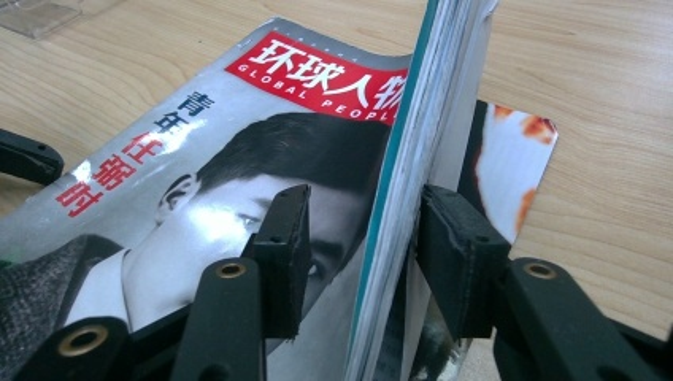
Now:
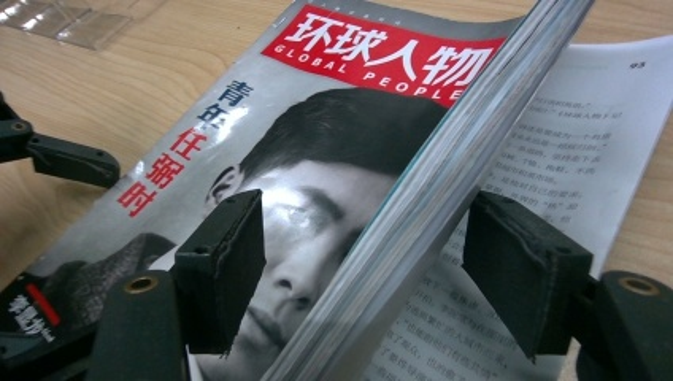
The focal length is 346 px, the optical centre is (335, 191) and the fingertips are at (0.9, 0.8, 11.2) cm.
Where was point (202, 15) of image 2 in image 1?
[161, 22]
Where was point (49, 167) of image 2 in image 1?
out of view
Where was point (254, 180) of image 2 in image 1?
[211, 189]
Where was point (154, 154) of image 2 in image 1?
[103, 155]
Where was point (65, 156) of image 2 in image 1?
[2, 146]
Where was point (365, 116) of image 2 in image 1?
[321, 139]
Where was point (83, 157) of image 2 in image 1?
[21, 149]
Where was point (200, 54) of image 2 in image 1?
[158, 61]
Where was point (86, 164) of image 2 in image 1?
[24, 157]
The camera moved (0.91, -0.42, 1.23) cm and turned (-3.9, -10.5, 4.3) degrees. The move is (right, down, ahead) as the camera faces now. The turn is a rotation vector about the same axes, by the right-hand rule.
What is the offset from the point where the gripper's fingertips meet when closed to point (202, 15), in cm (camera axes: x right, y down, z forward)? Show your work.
In image 1: (161, 22)
Lens distortion: small
Corrected for the turn = (161, 22) rotated by (3.9, 10.5, -4.3) degrees = (218, 17)
Disparity in x = 218 − 202 = 16 px
Pixels from centre = 218 − 335 = -117 px
Depth = (focal length × move right − pixels from centre × move ahead) / disparity = (346 × 0.91 − (-117) × 1.23) / 16 = (314.86 − (-143.91)) / 16 = 458.77 / 16 = 28.7 cm
Right of the camera ≈ -11.1 cm
Down from the camera ≈ -14.8 cm
Offset = (right, down, depth) − fingertips = (-11.1, -14.8, 28.7) − (0.9, 0.8, 11.2) = (-12.0, -15.6, 17.5) cm
Would closing now pinch that exact spot? no
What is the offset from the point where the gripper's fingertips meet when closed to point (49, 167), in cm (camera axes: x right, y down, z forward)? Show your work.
In image 1: out of view, so can't triangulate
Estimated depth ≈ 18.2 cm
Right of the camera ≈ -15.2 cm
Down from the camera ≈ -1.3 cm
Offset = (right, down, depth) − fingertips = (-15.2, -1.3, 18.2) − (0.9, 0.8, 11.2) = (-16.1, -2.1, 7.0) cm
Would closing now pinch that exact spot? no
